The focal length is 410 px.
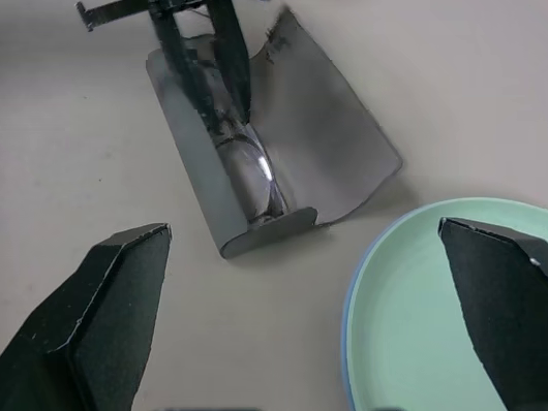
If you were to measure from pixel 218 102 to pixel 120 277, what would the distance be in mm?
179

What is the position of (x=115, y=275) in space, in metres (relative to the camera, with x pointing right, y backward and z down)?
(-0.028, -0.072, 0.013)

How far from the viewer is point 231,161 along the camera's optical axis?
23.8 cm

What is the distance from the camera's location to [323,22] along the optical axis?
0.33 metres

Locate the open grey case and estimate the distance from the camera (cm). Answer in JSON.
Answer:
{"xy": [332, 139], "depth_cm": 24.5}

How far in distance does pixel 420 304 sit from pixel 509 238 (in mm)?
146

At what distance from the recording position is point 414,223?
0.22 metres

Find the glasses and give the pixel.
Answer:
(246, 166)

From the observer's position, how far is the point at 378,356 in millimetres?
200

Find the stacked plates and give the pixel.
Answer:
(450, 295)

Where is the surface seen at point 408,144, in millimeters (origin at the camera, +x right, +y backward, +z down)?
(91, -276, -42)

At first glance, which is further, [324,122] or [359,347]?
[324,122]

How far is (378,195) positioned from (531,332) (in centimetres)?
17.7

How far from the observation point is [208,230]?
0.22 metres

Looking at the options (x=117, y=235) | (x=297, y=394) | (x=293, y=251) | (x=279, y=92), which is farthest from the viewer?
(x=279, y=92)

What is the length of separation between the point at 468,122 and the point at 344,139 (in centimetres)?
11.5

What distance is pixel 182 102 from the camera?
0.23m

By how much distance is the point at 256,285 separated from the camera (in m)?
0.21

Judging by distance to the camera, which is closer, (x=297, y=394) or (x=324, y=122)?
(x=297, y=394)

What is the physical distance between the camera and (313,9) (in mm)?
333
